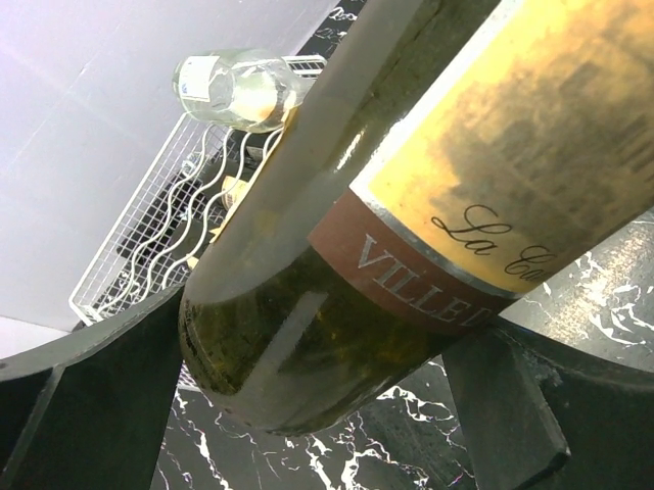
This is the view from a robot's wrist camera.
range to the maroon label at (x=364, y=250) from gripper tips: 7.5 centimetres.
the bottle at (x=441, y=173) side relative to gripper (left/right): Right.
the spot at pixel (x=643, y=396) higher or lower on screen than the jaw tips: Lower.
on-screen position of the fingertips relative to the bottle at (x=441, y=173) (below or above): Below.
